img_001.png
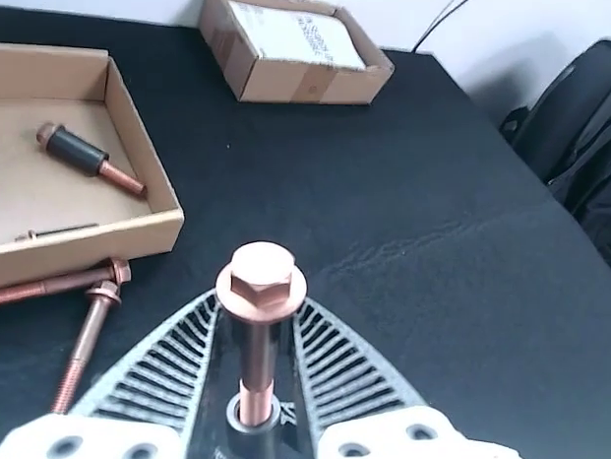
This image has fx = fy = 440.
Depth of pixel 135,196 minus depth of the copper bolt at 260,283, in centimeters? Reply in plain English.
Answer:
About 20.9 cm further away.
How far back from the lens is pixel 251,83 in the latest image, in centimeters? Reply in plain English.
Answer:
That's 42.0 cm.
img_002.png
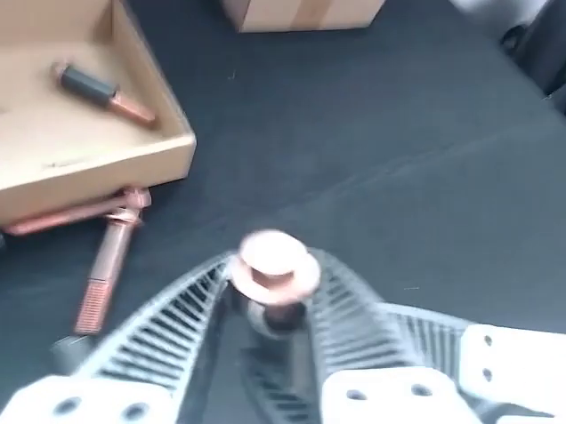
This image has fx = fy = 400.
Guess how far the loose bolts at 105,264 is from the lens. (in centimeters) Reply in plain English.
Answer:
22.2 cm or so.
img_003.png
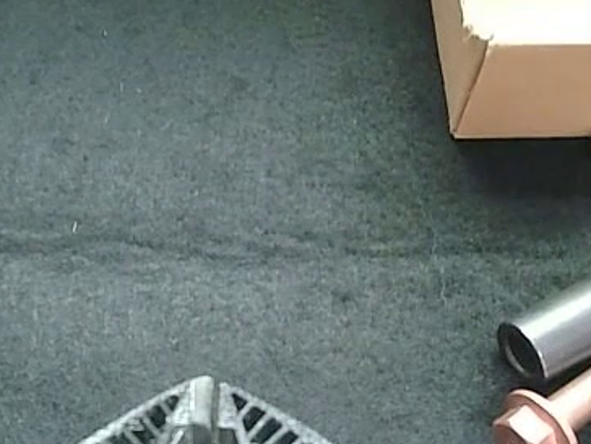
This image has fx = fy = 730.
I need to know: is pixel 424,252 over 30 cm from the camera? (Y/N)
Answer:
N
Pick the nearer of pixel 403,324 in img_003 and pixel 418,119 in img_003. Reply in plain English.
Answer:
Looks like pixel 403,324 in img_003.
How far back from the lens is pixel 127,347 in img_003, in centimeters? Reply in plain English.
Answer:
I'd estimate 17.6 cm.
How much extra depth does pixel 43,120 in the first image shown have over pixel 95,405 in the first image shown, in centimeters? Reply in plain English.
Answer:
It's 24.2 cm farther away.
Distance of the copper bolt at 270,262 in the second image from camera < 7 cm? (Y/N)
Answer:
N
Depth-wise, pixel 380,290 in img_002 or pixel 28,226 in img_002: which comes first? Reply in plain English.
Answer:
pixel 28,226 in img_002
